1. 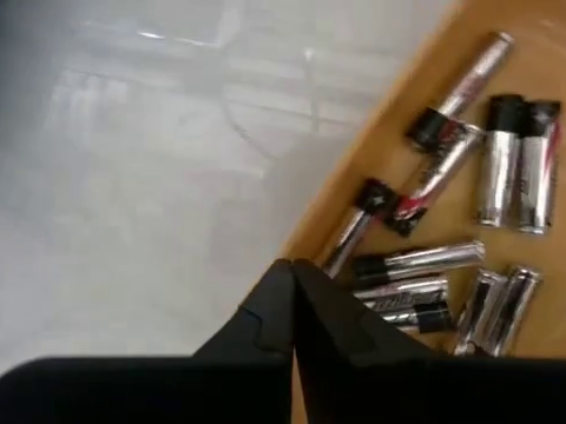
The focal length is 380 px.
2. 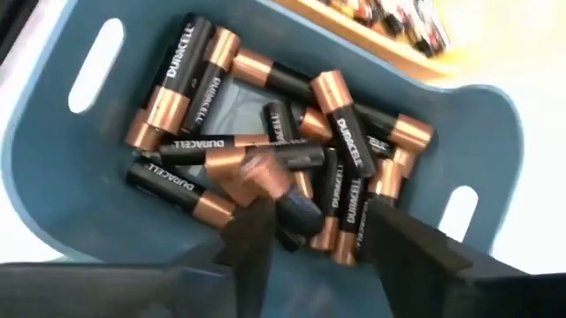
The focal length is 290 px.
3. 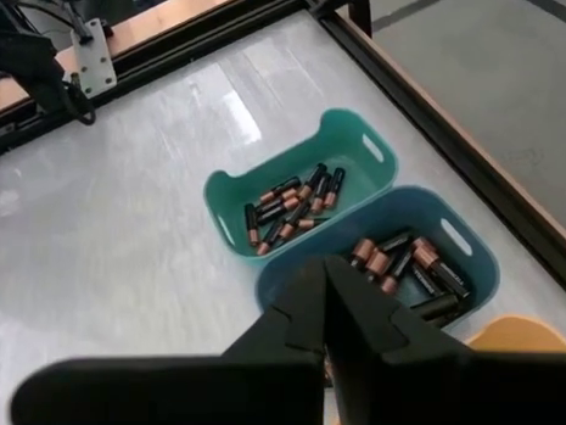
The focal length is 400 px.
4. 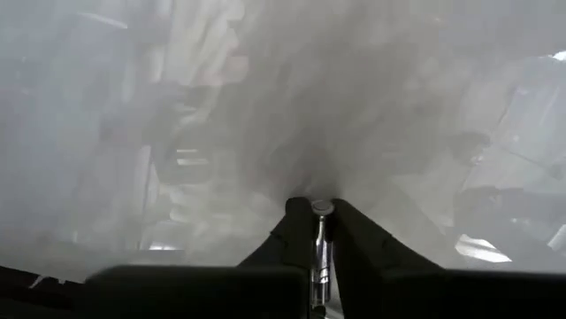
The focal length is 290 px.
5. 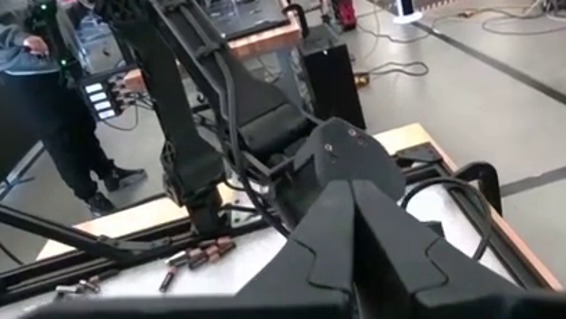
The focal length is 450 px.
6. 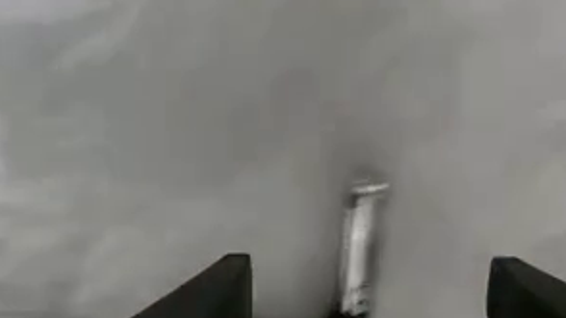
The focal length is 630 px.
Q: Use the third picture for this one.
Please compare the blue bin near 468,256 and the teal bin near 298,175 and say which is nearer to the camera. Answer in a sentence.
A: Pretty sure it's the blue bin.
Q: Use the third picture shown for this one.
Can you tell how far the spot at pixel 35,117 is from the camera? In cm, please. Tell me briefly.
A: Around 53.8 centimeters.
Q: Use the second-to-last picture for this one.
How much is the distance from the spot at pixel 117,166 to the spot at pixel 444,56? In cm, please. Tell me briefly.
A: Estimated: 257.6 centimeters.
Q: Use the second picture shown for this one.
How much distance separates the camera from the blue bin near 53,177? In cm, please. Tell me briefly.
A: 8.5 centimeters.
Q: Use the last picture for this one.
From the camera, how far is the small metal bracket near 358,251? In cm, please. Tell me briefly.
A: Roughly 14.7 centimeters.
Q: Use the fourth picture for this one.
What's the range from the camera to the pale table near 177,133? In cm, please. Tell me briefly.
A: Maybe 9.5 centimeters.
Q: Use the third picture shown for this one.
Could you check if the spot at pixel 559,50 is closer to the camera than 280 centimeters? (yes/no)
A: Yes.
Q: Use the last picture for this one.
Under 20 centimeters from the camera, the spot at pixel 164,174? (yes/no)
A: Yes.
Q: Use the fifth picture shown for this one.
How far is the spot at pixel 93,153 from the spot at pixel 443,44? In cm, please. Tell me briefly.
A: About 284.2 centimeters apart.
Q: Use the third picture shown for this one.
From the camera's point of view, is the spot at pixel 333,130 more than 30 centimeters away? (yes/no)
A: Yes.
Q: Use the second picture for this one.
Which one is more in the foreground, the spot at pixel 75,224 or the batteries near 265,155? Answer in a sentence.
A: The closer one is the spot at pixel 75,224.
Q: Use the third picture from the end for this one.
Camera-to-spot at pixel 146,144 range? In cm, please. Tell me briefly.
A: Looks like 9.6 centimeters.
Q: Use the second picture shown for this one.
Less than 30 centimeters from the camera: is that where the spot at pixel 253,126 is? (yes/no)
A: Yes.
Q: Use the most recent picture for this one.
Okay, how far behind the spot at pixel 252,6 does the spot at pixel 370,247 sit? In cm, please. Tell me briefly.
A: Roughly 2.2 centimeters farther from the camera.
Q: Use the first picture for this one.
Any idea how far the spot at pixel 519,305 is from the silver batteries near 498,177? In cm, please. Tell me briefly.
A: 4.4 centimeters or so.
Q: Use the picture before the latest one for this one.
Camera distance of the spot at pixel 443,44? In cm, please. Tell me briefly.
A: About 369.5 centimeters from the camera.
